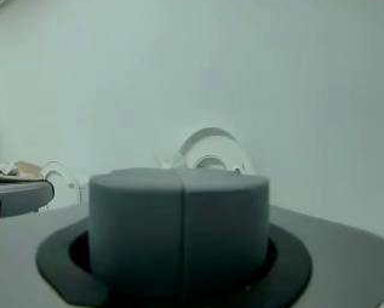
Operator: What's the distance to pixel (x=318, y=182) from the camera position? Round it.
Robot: about 83 centimetres
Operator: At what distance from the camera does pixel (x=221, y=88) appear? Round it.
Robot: about 81 centimetres
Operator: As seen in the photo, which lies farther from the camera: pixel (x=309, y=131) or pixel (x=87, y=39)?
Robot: pixel (x=87, y=39)
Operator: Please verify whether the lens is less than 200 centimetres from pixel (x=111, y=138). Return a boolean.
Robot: true
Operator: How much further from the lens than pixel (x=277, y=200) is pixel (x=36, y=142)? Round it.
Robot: about 31 centimetres
